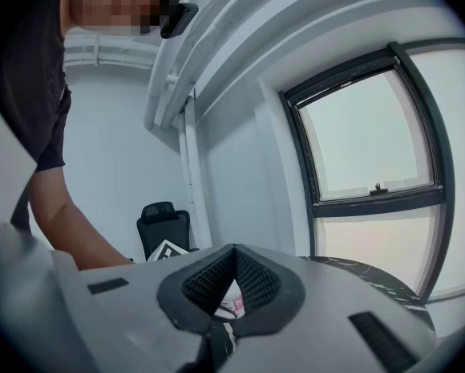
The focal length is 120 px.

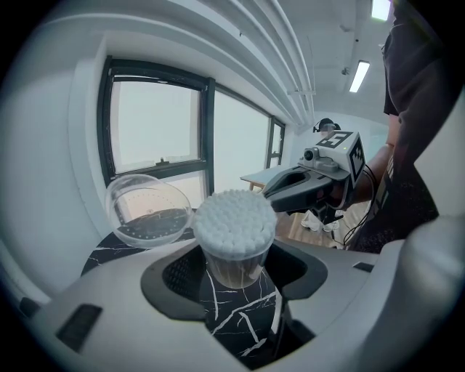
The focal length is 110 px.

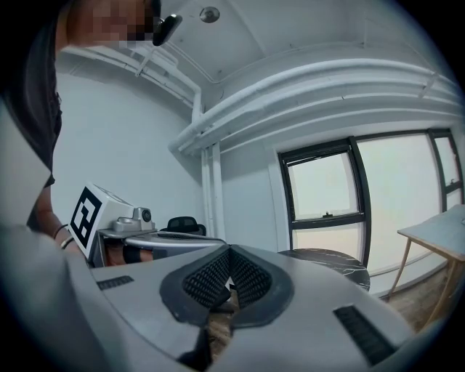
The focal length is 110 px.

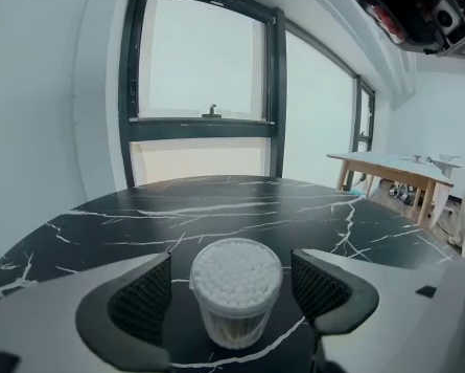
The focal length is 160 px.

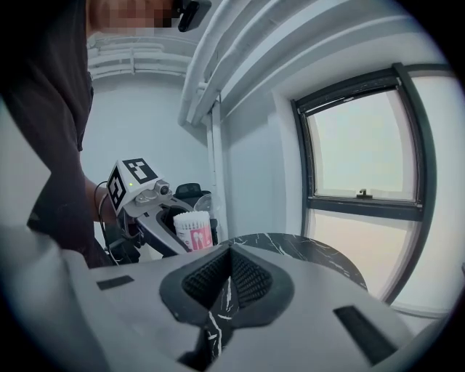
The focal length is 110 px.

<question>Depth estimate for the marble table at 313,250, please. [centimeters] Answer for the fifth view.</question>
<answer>Depth: 47 centimetres.</answer>
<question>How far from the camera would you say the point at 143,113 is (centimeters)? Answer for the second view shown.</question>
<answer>About 60 centimetres.</answer>
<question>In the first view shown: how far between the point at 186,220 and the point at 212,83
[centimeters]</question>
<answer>My estimate is 118 centimetres.</answer>
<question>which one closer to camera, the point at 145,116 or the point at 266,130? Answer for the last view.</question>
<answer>The point at 266,130, it seems.</answer>
